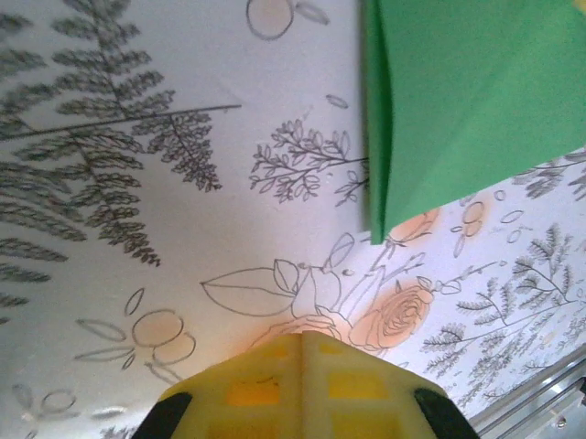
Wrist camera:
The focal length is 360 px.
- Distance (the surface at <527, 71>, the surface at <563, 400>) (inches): 11.6
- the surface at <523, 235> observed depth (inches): 5.3
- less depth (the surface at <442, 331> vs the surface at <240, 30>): surface at <240, 30>
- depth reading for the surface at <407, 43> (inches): 2.9
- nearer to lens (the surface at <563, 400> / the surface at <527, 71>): surface at <527, 71>
